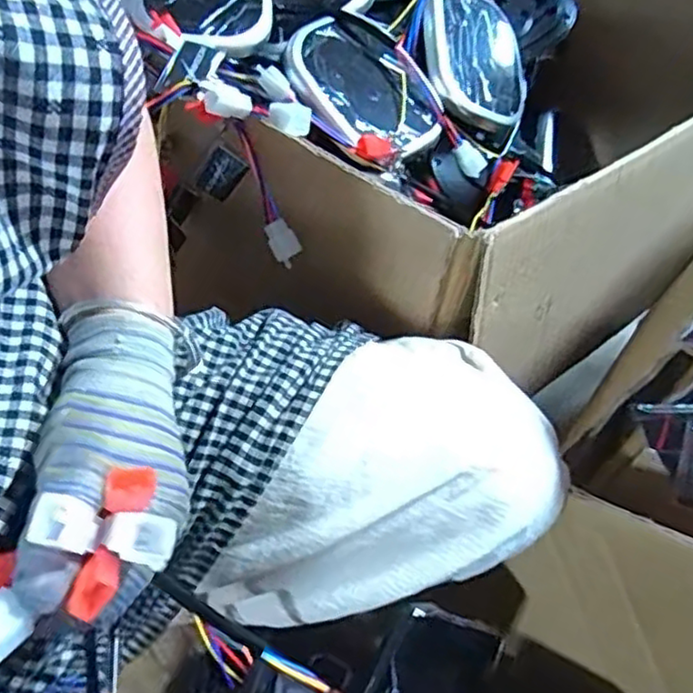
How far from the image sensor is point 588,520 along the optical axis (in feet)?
1.39

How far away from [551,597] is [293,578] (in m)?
0.18

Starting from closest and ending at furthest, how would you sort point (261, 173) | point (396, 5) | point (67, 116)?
1. point (67, 116)
2. point (261, 173)
3. point (396, 5)

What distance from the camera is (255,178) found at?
50.7cm

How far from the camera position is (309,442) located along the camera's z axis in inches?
15.58

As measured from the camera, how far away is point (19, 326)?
0.31 meters

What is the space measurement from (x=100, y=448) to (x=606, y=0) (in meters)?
0.72

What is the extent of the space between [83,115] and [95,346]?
128 mm

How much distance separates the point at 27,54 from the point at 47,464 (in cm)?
15.7

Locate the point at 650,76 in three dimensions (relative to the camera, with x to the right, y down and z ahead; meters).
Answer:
(0.326, -0.293, 0.745)

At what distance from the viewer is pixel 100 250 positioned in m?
0.34

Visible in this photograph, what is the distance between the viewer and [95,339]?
307mm

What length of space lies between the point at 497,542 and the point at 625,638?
0.435 feet

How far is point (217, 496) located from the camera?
39.4 cm

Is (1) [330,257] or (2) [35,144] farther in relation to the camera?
(1) [330,257]

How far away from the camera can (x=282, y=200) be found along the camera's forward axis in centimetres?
49.6

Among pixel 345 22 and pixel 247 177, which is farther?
pixel 345 22

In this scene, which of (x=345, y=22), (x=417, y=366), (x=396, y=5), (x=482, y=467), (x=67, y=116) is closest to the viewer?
(x=67, y=116)

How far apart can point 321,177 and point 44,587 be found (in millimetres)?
312

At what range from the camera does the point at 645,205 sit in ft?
1.66

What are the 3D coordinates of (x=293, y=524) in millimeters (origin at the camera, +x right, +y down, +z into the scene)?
(-32, 102, 398)

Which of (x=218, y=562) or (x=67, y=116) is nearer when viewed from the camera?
(x=67, y=116)

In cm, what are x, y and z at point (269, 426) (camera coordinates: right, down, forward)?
(-4.6, 4.6, 39.6)
